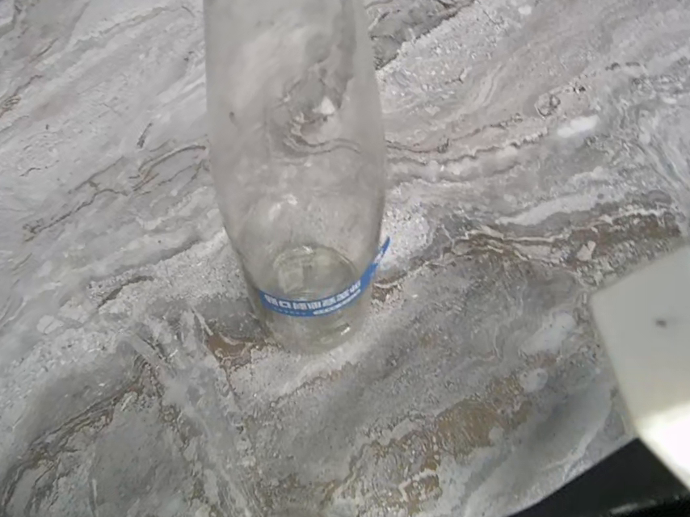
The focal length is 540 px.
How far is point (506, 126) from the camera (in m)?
0.399
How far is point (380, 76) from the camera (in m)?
0.427
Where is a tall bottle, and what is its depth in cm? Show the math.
Pixel: (296, 138)
Edge pixels: (208, 84), (374, 75)
Size in pixels = sqrt((374 - 208)^2 + (84 - 75)^2) = 166 px
Physical size: about 5.4 cm
Distance from the camera = focal length * physical size / size in pixels = 540 * 5.4 / 166 = 17.6 cm
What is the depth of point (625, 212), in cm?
36.1
